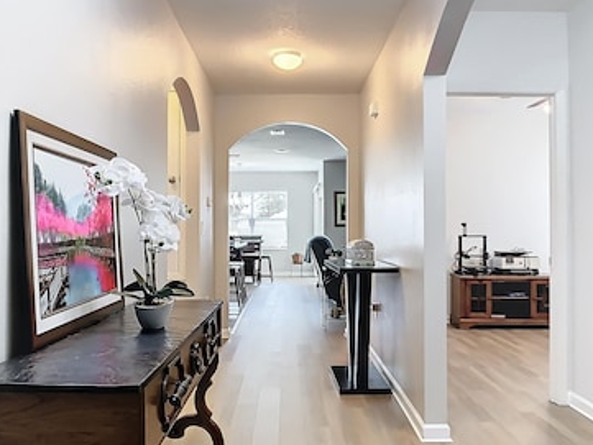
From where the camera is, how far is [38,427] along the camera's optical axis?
1237mm

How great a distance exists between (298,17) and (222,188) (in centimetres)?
265

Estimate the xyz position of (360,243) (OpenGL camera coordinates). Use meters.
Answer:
(0.47, -0.16, -4.29)

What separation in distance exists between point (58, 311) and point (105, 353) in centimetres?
29

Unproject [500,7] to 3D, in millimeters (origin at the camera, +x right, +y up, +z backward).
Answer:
(1289, 1362, -3710)

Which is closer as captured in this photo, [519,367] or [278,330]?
[519,367]

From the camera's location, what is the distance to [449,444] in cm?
299

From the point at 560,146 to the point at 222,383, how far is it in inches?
110

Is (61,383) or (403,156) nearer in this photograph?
(61,383)

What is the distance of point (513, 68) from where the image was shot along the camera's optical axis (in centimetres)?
379

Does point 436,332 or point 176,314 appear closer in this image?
point 176,314

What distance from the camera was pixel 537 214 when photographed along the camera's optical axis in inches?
292

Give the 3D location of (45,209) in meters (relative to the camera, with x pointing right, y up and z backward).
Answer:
(-0.72, 0.04, -1.64)

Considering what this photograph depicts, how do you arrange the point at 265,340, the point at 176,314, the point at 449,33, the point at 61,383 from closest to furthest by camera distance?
the point at 61,383
the point at 176,314
the point at 449,33
the point at 265,340

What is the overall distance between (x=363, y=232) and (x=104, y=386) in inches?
193

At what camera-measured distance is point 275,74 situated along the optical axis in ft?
17.2

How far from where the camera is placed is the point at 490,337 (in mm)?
6069

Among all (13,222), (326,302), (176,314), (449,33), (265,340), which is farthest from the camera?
(326,302)

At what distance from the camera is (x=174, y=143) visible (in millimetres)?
5180

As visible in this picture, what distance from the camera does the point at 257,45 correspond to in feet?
14.4

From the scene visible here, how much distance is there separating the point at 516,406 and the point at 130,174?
10.1 ft

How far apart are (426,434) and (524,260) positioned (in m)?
4.69

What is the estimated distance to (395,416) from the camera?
346 cm
